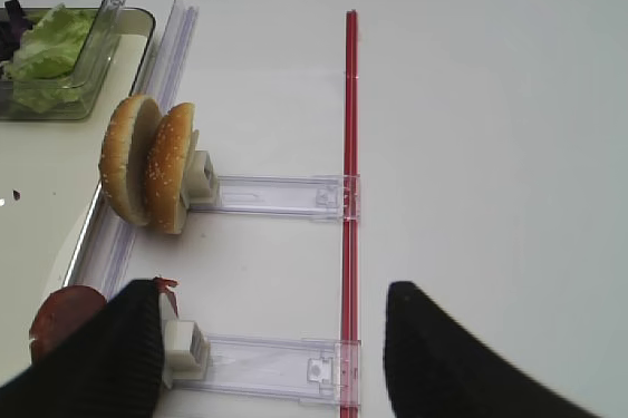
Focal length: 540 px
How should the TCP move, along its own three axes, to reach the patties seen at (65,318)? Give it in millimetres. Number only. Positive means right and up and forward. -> [-116, -116, 158]
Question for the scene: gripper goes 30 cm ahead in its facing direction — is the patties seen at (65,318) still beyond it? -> no
